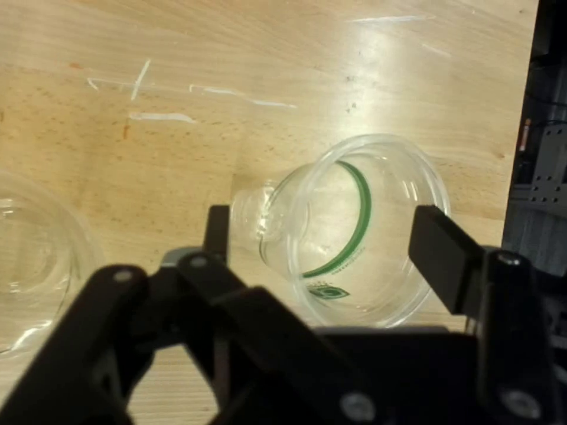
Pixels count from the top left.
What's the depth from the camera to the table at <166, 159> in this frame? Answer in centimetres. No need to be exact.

27

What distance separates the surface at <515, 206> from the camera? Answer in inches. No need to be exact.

69

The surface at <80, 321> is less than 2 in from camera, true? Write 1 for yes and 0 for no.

0

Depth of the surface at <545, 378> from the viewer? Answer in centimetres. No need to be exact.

7

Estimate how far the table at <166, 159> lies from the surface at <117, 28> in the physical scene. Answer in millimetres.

83

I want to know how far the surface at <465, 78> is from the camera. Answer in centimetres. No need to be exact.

38

